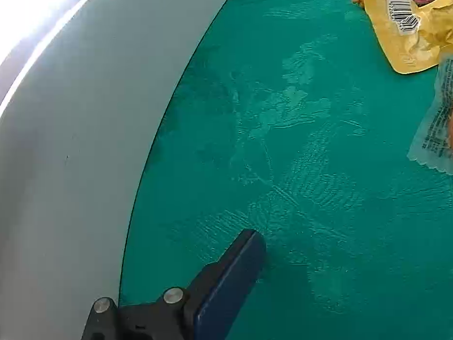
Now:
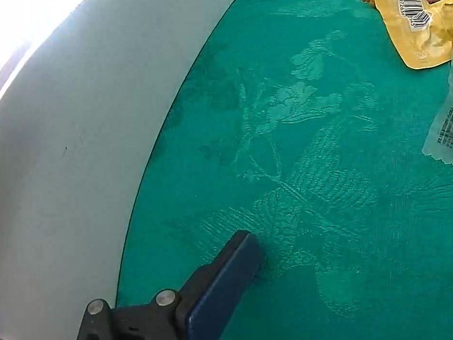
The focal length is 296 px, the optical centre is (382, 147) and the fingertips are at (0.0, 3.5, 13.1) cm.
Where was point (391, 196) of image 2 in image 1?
[378, 199]
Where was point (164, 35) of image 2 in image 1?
[159, 38]
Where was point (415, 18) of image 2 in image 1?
[403, 22]
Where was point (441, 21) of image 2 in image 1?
[429, 26]
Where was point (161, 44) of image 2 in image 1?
[156, 47]
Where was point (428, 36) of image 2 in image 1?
[416, 40]
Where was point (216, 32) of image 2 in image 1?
[208, 34]
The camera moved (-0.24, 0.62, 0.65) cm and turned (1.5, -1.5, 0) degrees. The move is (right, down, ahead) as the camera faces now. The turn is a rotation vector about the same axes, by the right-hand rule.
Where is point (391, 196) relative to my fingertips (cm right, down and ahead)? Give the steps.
In image 1: (378, 199)
Lens distortion: small
Corrected for the turn = (378, 199) rotated by (-1.5, 1.5, 0) degrees = (386, 207)
Shift in y = 207 − 196 = 11 px
Pixels from centre = 207 − 147 = 60 px
Depth = (focal length × move down − pixels from centre × move ahead) / shift = (296 × 0.62 − 60 × 0.65) / 11 = (183.52 − 39) / 11 = 144.52 / 11 = 13.1 cm
Right of the camera = (x − centre x) × depth / focal length = (391 − 382) × 13.1 / 296 = 0.4 cm
Down from the camera = (y − centre y) × depth / focal length = (196 − 147) × 13.1 / 296 = 2.2 cm
Offset = (right, down, depth) − fingertips = (0.4, 2.2, 13.1) − (0.0, 3.5, 13.1) = (0.4, -1.3, 0.0) cm
Would closing now pinch that exact spot? maybe
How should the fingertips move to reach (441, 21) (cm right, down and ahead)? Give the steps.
In image 1: (429, 26)
Lens distortion: too large to triangulate
Estimated depth ≈ 17.6 cm
Right of the camera ≈ 3.8 cm
Down from the camera ≈ -8.1 cm
Offset = (right, down, depth) − fingertips = (3.8, -8.1, 17.6) − (0.0, 3.5, 13.1) = (3.8, -11.6, 4.5) cm
Would closing now pinch that exact spot? no
